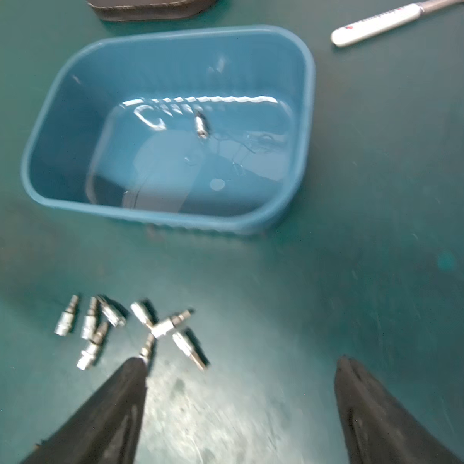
You point straight at the blue storage box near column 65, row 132 after moving 7.0 inches left and 2.0 inches up.
In the eye-in-hand camera, the up/down gap between the gripper's aim and the white-handled spoon is 5.8 inches up.
The along-axis distance from the fingertips to the blue storage box works out to 8.5 inches.
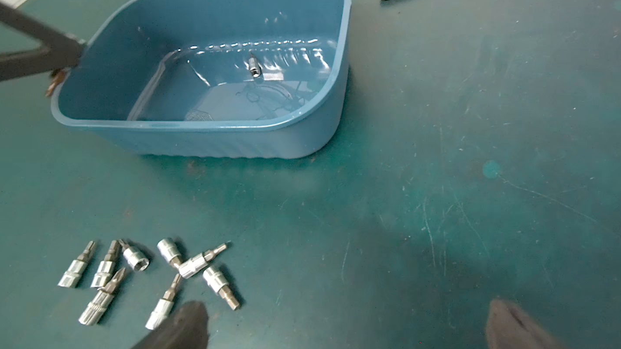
You point straight at the storage box near column 210, row 137 after moving 4.0 inches left and 0.0 inches up.
The along-axis distance from the fingertips to the storage box near column 210, row 137 works out to 5.5 inches.
